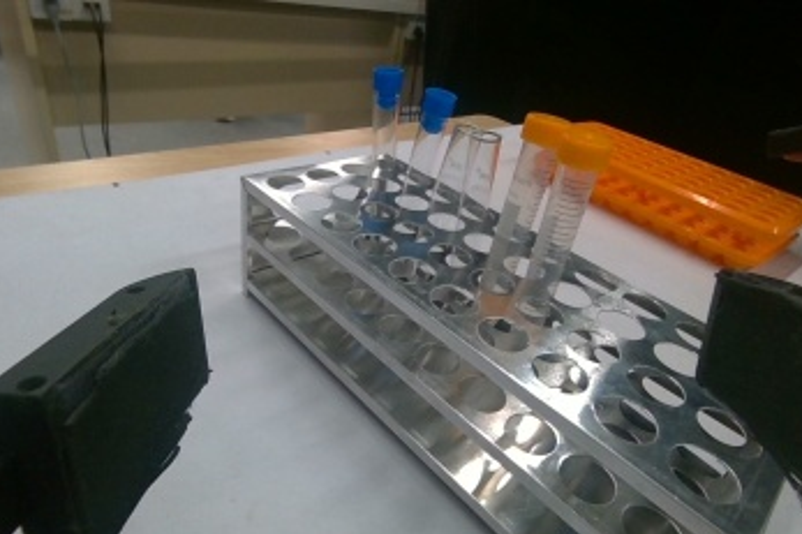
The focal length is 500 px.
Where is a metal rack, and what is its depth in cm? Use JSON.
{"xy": [555, 414], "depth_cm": 15.0}
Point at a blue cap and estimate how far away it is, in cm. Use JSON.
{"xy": [440, 98], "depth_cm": 25.0}
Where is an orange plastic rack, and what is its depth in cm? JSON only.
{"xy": [719, 213], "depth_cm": 40.9}
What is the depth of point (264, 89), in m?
1.644
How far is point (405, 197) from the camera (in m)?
0.263
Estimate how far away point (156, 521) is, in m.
0.171
